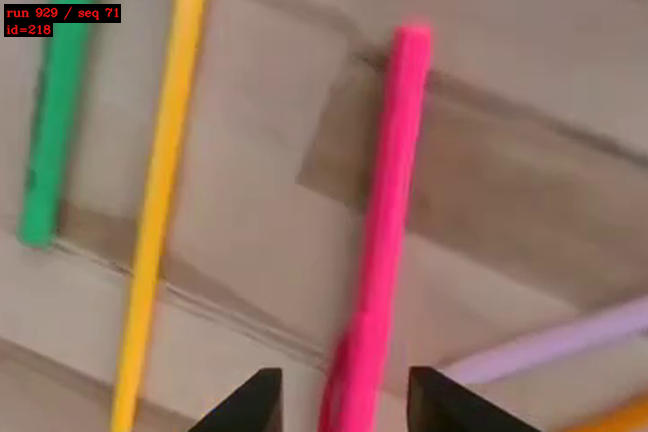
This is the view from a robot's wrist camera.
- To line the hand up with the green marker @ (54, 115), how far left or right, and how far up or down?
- Move 7.5 centimetres left and 4.6 centimetres up to align with the green marker @ (54, 115).
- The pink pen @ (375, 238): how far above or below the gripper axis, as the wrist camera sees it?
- It's 1.4 centimetres up.
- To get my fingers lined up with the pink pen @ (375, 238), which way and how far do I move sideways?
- It's 1.1 centimetres right.
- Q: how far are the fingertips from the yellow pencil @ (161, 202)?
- The fingertips are 8.5 centimetres from the yellow pencil @ (161, 202).
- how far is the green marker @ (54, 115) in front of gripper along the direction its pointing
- Estimated 6.4 centimetres.
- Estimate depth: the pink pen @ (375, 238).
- It's 15.9 centimetres away.
